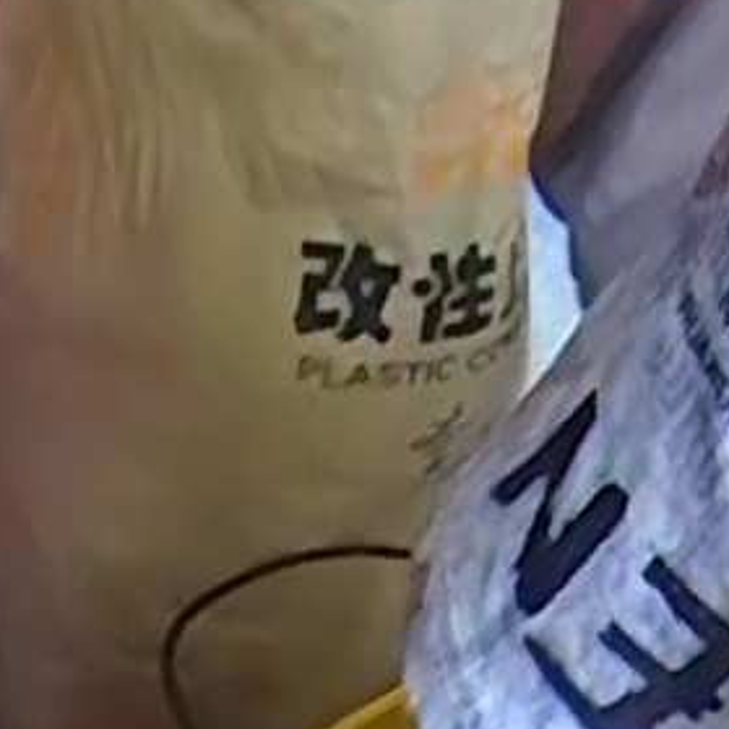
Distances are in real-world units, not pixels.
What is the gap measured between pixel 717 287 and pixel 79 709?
845mm

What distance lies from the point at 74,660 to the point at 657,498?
80.8cm

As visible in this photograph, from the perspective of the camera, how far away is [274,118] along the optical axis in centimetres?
88.4

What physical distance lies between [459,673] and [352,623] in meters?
0.745

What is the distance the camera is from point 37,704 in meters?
1.054

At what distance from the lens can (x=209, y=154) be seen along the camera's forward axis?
36.68 inches

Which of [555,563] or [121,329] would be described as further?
[121,329]

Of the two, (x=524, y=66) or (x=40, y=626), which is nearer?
(x=524, y=66)

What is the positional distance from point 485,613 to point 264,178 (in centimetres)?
61.8

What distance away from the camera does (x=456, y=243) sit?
922 millimetres

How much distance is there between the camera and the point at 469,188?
91.3 cm

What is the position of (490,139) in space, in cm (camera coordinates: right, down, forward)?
(6.3, -11.3, 90.8)

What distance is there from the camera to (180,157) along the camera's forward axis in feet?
3.098

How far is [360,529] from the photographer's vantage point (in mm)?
1003

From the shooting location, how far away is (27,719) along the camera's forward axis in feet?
3.463

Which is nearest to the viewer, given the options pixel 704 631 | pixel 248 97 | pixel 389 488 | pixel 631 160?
pixel 704 631

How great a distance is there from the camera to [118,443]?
3.246ft

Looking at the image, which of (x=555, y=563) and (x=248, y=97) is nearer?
(x=555, y=563)

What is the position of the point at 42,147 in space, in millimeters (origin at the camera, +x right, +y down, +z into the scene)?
(-180, -121, 983)

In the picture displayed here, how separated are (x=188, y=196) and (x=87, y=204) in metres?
0.067

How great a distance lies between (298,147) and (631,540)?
610mm

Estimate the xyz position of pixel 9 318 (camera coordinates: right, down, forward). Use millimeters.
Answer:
(-203, -26, 998)

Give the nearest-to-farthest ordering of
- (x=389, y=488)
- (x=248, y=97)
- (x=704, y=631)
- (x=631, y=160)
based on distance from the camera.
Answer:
(x=704, y=631), (x=248, y=97), (x=389, y=488), (x=631, y=160)
